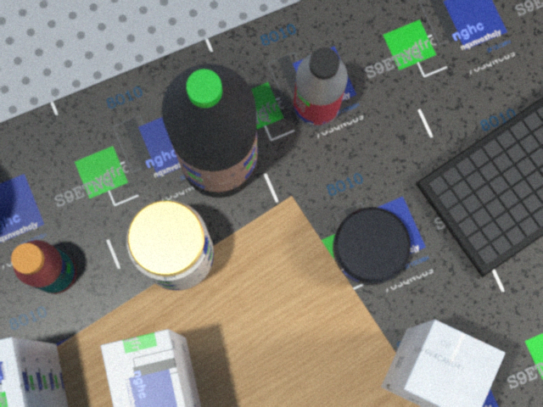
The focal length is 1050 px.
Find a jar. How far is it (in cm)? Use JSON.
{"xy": [170, 245], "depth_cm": 103.8}
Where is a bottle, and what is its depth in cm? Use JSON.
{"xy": [43, 267], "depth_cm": 105.6}
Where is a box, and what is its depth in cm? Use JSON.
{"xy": [442, 367], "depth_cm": 97.3}
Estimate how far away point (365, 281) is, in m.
1.149
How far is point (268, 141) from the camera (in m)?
1.209
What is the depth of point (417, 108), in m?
1.216
